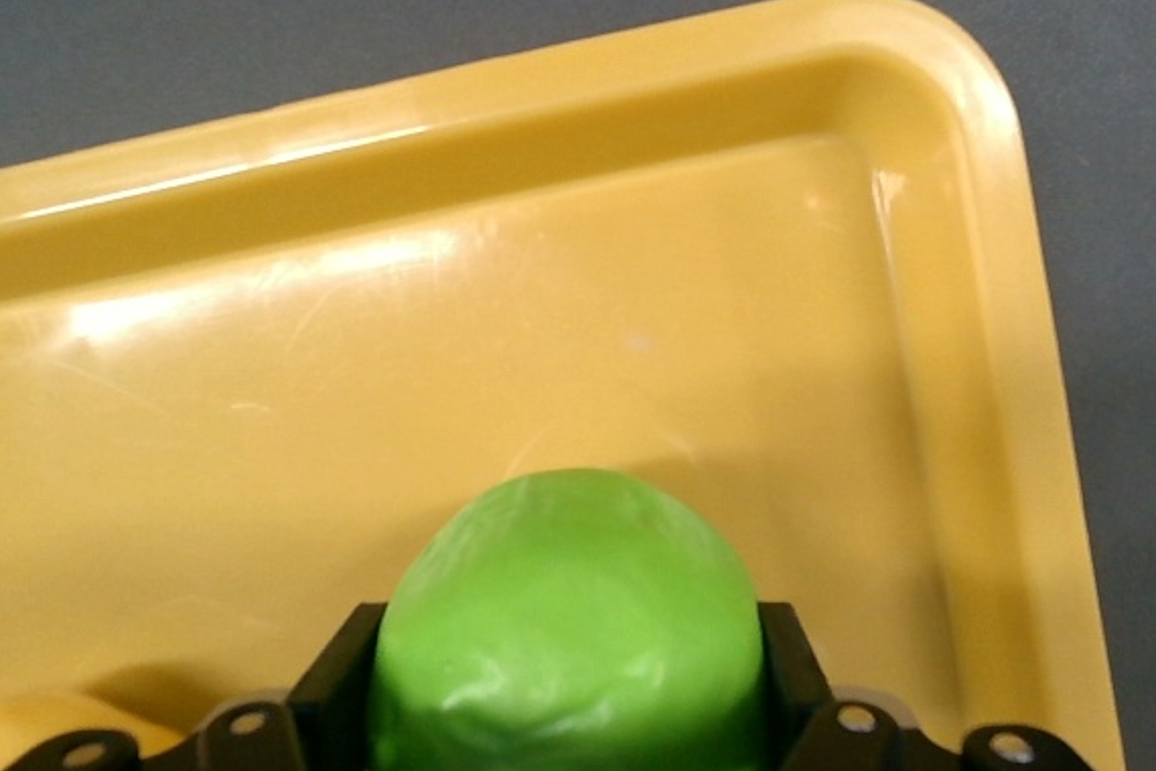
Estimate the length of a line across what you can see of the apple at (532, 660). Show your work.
Physical size ~ 6.5 cm
Edge pixels: (376, 660), (763, 660)
Size in pixels = 763 - 376 = 387 px
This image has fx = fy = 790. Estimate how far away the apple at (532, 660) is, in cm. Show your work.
Distance from the camera = focal length * physical size / size in pixels = 790 * 6.5 / 387 = 13.3 cm
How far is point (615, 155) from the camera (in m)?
0.188
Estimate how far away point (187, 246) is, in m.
0.193
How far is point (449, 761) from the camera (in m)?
0.121
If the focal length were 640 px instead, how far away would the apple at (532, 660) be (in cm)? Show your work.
Distance from the camera = focal length * physical size / size in pixels = 640 * 6.5 / 387 = 10.7 cm
